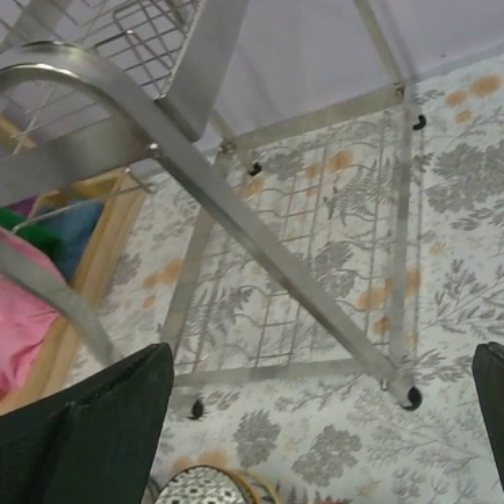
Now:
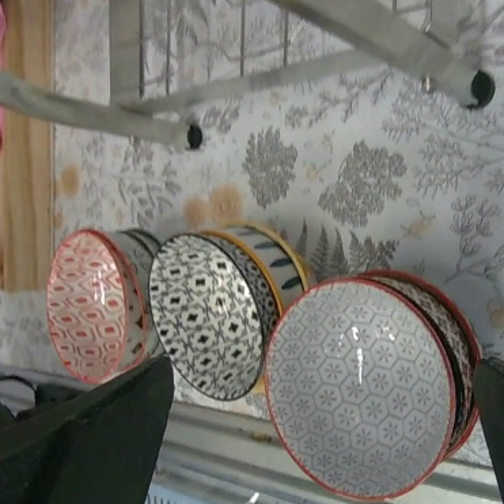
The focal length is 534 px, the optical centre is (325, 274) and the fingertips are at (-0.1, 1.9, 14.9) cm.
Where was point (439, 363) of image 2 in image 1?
out of view
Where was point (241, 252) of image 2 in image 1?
[236, 488]
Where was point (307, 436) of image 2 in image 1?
out of view
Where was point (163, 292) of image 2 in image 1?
out of view
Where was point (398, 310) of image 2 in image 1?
out of view
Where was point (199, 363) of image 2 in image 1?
out of view
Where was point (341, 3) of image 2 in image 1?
[341, 322]
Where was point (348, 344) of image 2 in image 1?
out of view
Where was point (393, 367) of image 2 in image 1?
out of view
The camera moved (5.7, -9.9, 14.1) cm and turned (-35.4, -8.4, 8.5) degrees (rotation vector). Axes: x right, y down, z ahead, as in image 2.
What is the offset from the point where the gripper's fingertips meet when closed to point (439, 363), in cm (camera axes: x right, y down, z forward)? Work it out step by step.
Match in image 1: out of view, so can't triangulate
Depth ≈ 25.8 cm
Right of the camera = (x − centre x) × depth ÷ focal length = (439 − 325) × 25.8 ÷ 534 = 5.5 cm
Down from the camera = (y − centre y) × depth ÷ focal length = (363 − 274) × 25.8 ÷ 534 = 4.3 cm
Offset = (right, down, depth) − fingertips = (5.5, 4.3, 25.8) − (-0.1, 1.9, 14.9) = (5.6, 2.4, 10.9) cm
Between the fingers? no
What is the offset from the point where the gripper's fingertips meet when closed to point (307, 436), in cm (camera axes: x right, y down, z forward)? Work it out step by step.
Match in image 1: out of view, so can't triangulate
Depth ≈ 31.5 cm
Right of the camera = (x − centre x) × depth ÷ focal length = (307 − 325) × 31.5 ÷ 534 = -1.1 cm
Down from the camera = (y − centre y) × depth ÷ focal length = (436 − 274) × 31.5 ÷ 534 = 9.6 cm
Offset = (right, down, depth) − fingertips = (-1.1, 9.6, 31.5) − (-0.1, 1.9, 14.9) = (-1.0, 7.7, 16.6) cm
Between the fingers? no
